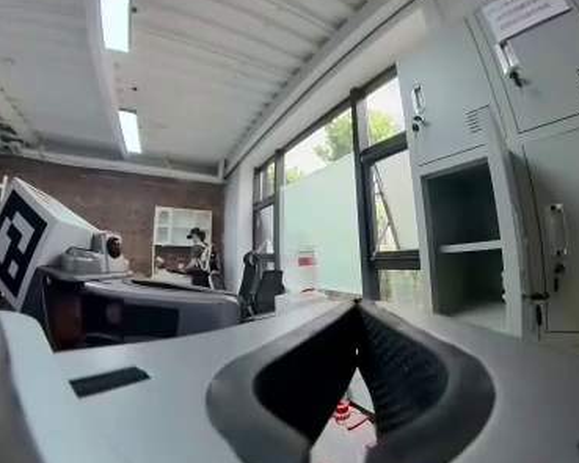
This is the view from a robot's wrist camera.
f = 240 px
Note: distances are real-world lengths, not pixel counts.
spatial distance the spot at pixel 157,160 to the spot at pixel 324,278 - 387.4 cm
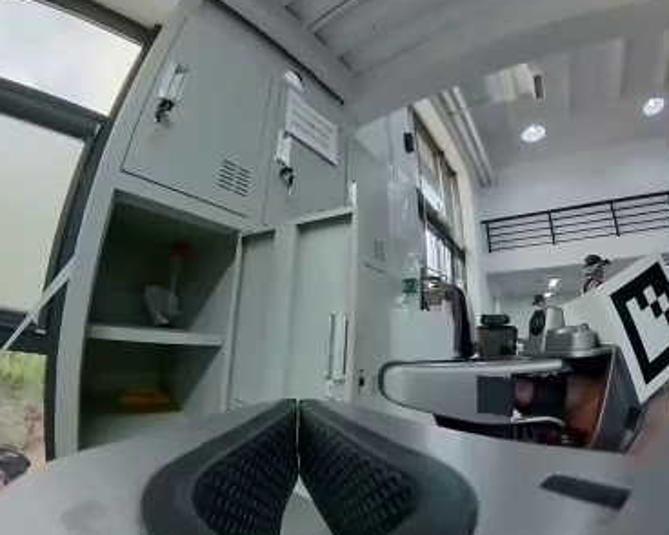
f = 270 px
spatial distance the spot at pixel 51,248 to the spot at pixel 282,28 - 155.6 cm
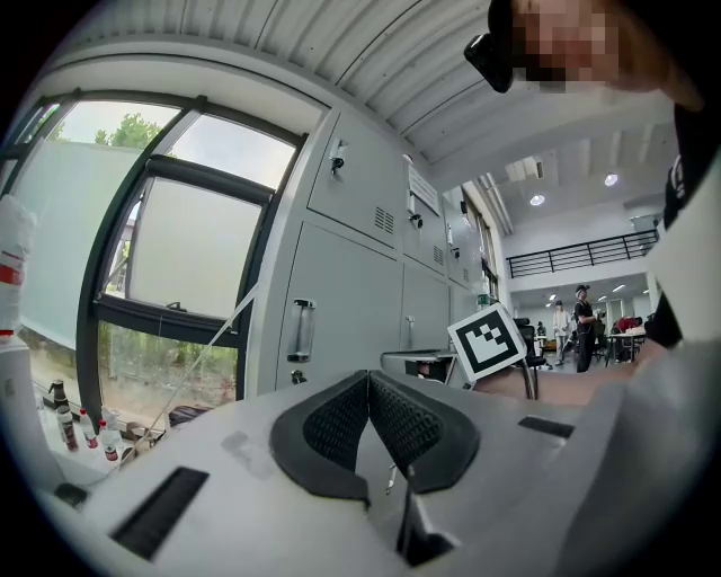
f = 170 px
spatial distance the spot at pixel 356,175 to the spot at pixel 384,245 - 20.2 cm
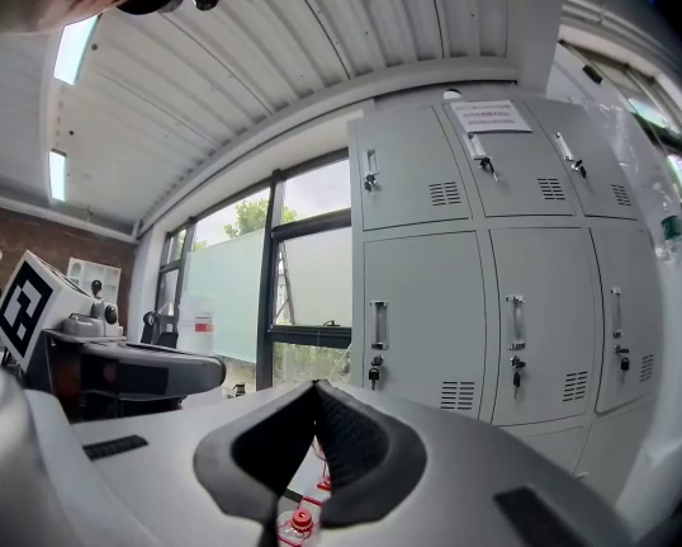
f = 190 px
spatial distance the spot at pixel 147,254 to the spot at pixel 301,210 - 294.9 cm
